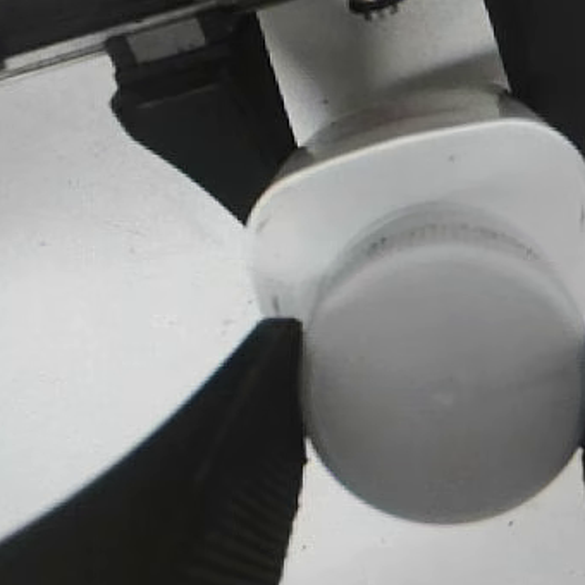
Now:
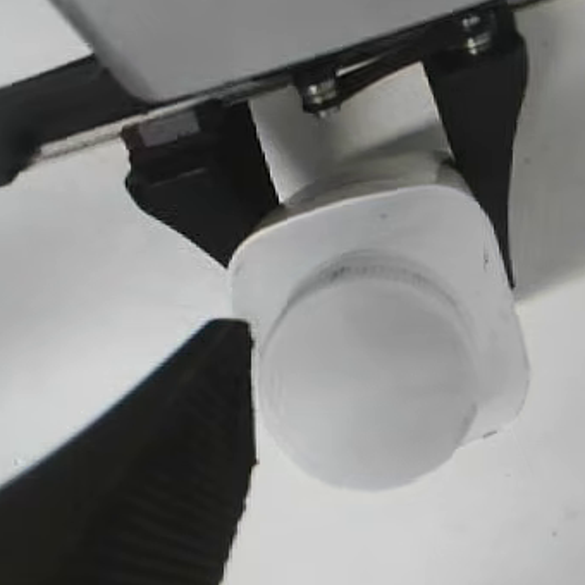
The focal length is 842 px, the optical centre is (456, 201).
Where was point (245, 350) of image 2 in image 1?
on the gripper
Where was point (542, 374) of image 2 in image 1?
out of view
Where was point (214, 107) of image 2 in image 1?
[223, 15]
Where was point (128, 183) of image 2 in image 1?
[114, 104]
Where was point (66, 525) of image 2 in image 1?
on the gripper
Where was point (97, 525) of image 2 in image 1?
on the gripper
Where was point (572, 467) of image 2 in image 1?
out of view
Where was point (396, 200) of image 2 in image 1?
[471, 138]
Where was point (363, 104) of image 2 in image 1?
[399, 24]
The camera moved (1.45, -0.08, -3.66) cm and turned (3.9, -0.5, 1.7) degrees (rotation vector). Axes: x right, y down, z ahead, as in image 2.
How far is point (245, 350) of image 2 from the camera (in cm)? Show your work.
Match in image 1: it moves with the camera, so can't triangulate
Depth ≈ 11.3 cm
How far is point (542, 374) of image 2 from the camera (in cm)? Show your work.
Match in image 1: out of view, so can't triangulate
Depth ≈ 27.2 cm
